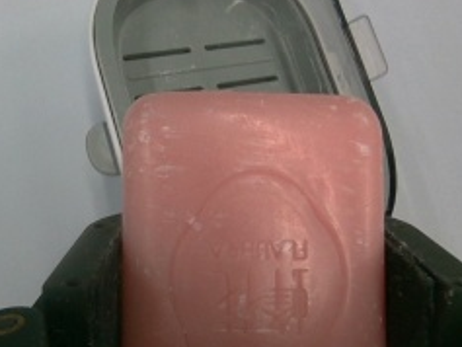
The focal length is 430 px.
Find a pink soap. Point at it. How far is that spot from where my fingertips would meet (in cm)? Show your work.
Where the fingertips would meet: at (247, 248), depth ≈ 11.2 cm
Pink soap: at (252, 211), depth ≈ 7.9 cm
Forward = object depth - fingertip depth = 7.9 - 11.2 = -3.3 cm
Right of the fingertips ≈ -0.2 cm
Down from the fingertips ≈ -0.9 cm
Distance = √(forward² + right² + down²) = √((-3.3)² + (-0.2)² + (-0.9)²) = 3.4 cm
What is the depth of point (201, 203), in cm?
7.9
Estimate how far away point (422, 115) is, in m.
0.190
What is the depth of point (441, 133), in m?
0.189
